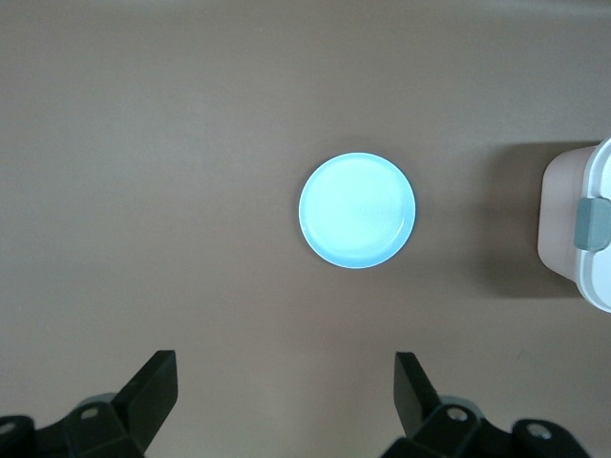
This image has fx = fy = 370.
The range from the camera to the spot at pixel (288, 284) is 24.9 in.
The range from the camera to the box at (582, 224) is 18.0 in.
The range from the camera to the spot at pixel (564, 56) is 22.3 in.
The range from the camera to the blue plate at (358, 211) is 23.9 in.
